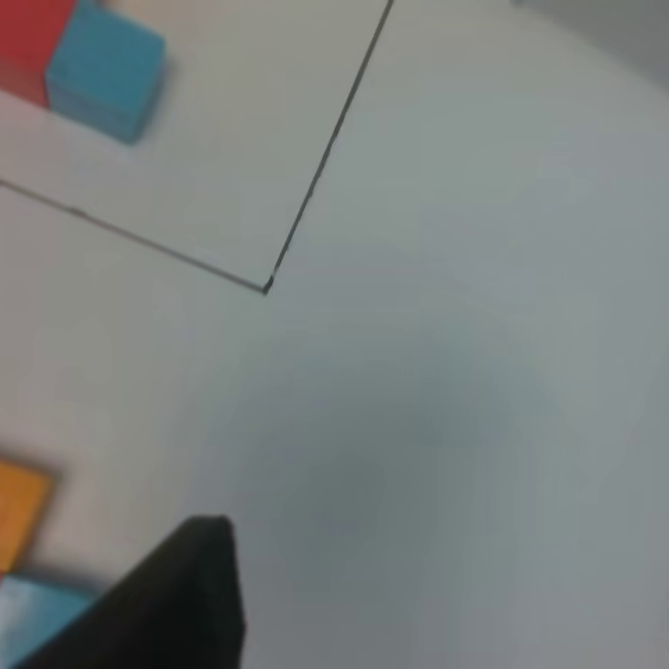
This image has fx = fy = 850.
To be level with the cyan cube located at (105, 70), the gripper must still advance 32.1 centimeters.
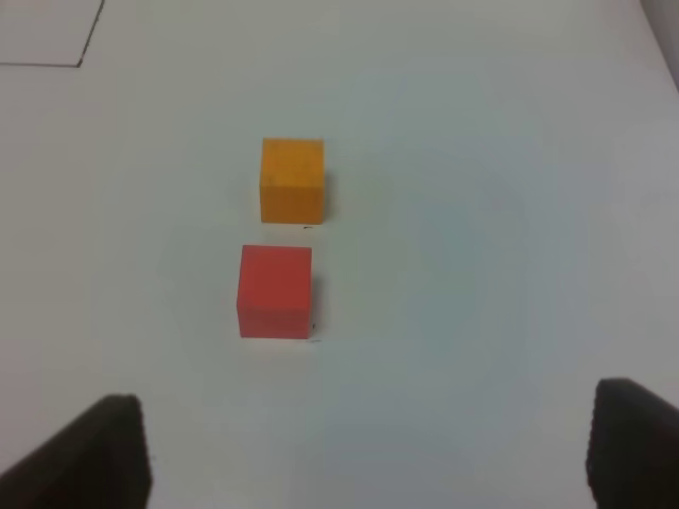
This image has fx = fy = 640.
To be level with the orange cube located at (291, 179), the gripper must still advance 29.9 centimeters.
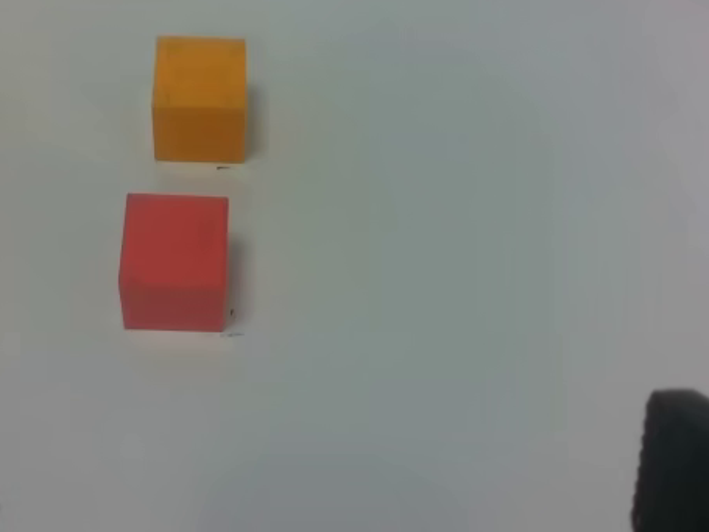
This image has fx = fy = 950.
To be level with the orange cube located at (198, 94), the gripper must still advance 30.1 centimeters.
